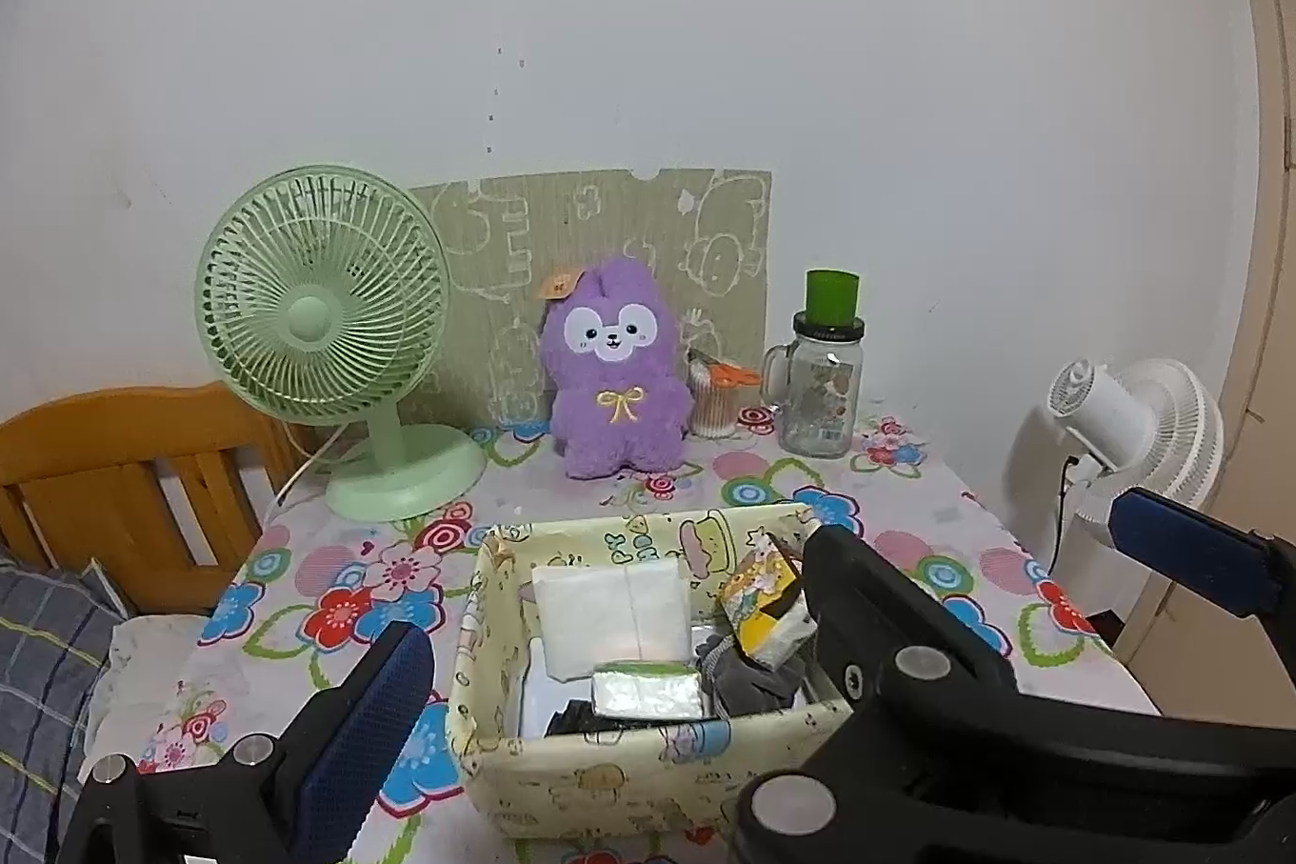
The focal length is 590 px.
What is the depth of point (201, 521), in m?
0.65
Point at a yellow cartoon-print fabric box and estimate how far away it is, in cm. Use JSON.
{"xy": [682, 775], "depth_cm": 22.4}
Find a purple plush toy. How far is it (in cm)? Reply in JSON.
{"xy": [624, 402], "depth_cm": 55.2}
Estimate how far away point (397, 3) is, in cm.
42.9
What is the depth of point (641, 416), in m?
0.56
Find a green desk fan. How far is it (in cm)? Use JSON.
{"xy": [322, 277], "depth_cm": 36.1}
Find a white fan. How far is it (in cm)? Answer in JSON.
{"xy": [1153, 428], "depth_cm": 59.4}
